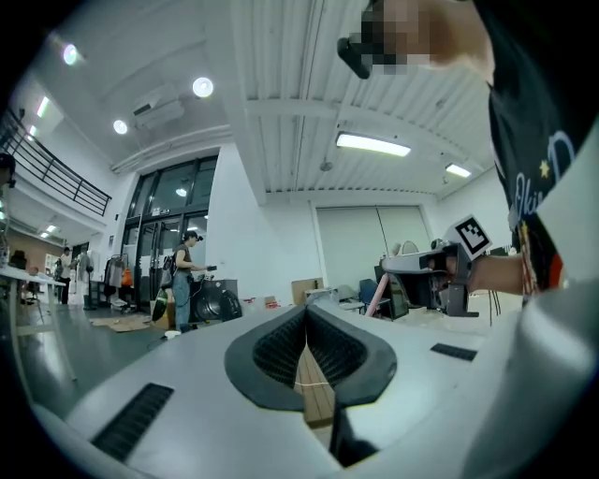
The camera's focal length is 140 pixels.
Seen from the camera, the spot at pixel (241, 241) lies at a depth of 2.71 m.
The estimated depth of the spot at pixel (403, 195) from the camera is 3.49 m.
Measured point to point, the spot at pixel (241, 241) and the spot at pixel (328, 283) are 1.97 m apart.
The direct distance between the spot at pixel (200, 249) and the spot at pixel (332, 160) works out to 3.28 m.
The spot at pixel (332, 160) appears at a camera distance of 2.24 m.
